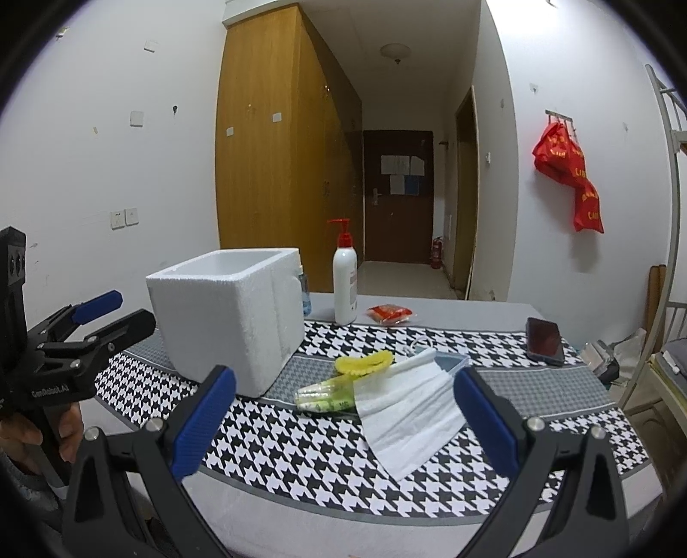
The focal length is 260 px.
Quick one: depth of the dark phone at column 544, row 341? In centimetres, please. Round it.

37

Find the depth of the red packet at column 390, row 313. In centimetres, please. Round it.

50

Out of the pump bottle at column 345, row 283 and the white tissue at column 408, row 408, which is closer in?

white tissue

Has the small green packet at column 326, row 395 got more than 10 cm of space between it and the camera? Write 1 for yes and 0 for no.

1

Tell me how far into the scene the table at column 430, row 313 sits, measured from the camera. In centimetres, please. Round it.

54

If I'm looking through this camera, how far away is the cloth at column 301, row 447? In centimetres, please. Round it.

24

Depth of the spot at pixel column 539, row 378 from the viewer? In centimetres, please. Round it.

31

is the spot at pixel column 431, row 492 closer than 8 cm to the camera
Write 1 for yes and 0 for no.

0

